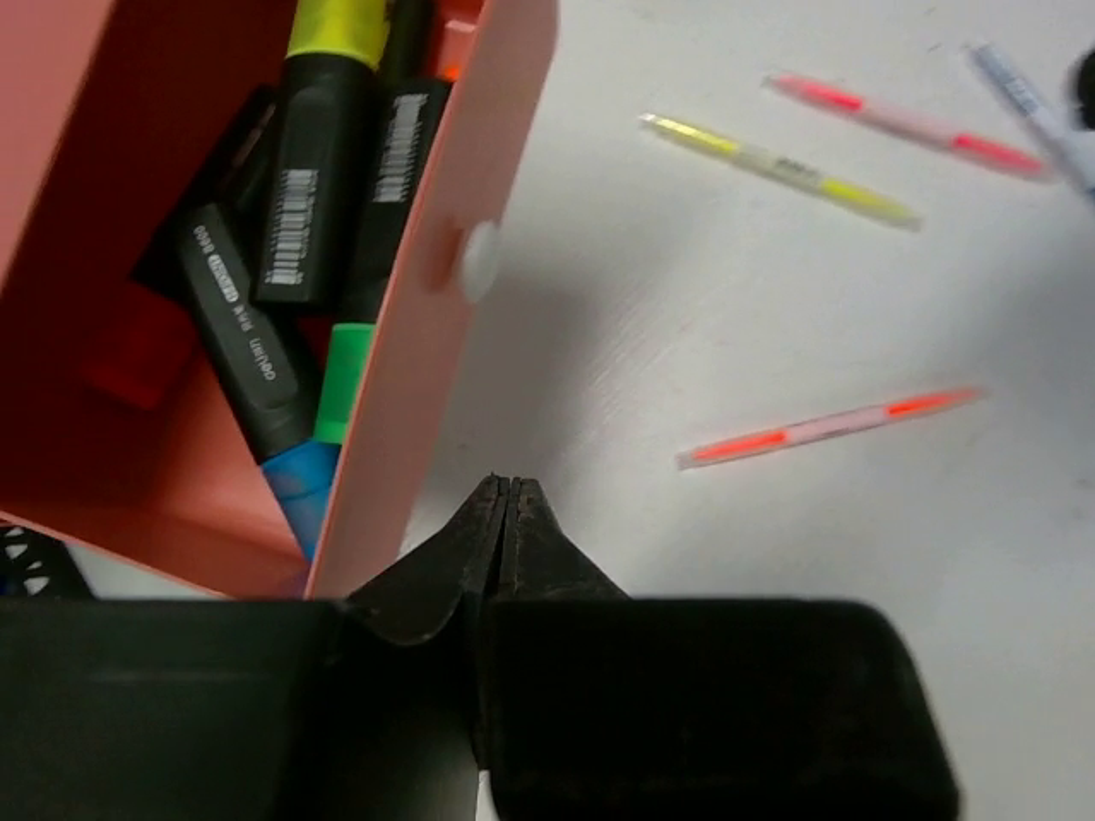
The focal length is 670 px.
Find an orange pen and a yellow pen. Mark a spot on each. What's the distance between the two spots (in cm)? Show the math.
Orange pen: at (933, 402), depth ≈ 32.7 cm
Yellow pen: at (758, 161), depth ≈ 35.3 cm
Offset across the image ≈ 14.9 cm
Depth offset = 35.3 - 32.7 = 2.6 cm
Straight-line distance = √(offset across the image² + depth offset²) = √(14.9² + 2.6²) = 15.1 cm
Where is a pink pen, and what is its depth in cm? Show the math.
Position in the image: (887, 118)
Edges: (767, 77), (1046, 171)
Size in the image = √((1046 - 767)² + (171 - 77)²) = 294 px
True size ≈ 14.8 cm
Distance from the camera = focal length · true size / size in the image = 670 · 14.8 / 294 = 33.7 cm
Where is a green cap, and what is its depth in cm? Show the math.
Position in the image: (351, 337)
Edges: (325, 442), (355, 324)
Size in the image = √((355 - 325)² + (442 - 324)²) = 122 px
True size ≈ 3.2 cm
Distance from the camera = focal length · true size / size in the image = 670 · 3.2 / 122 = 17.6 cm
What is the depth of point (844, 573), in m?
0.323
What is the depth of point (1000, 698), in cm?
30.8
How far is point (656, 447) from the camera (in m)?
0.341
